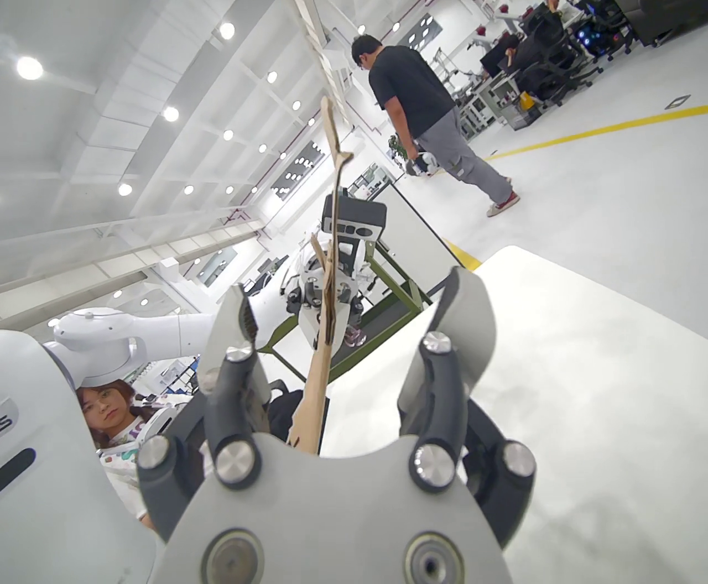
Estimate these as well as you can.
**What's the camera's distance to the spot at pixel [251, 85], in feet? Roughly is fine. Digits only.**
16

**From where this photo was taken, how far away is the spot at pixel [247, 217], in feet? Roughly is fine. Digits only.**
22

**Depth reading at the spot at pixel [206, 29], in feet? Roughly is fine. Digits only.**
12

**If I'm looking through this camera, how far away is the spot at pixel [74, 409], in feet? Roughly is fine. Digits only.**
1

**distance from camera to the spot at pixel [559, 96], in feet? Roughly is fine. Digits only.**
8

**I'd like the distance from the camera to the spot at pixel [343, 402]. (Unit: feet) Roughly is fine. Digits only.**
2

